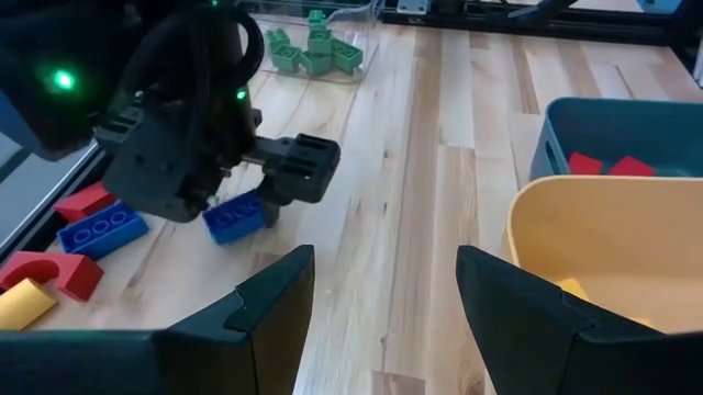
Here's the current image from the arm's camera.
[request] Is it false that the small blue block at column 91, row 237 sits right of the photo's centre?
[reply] yes
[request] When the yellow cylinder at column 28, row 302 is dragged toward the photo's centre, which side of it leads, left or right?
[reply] right
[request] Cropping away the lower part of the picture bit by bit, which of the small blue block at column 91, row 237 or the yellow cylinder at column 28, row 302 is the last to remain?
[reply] the small blue block
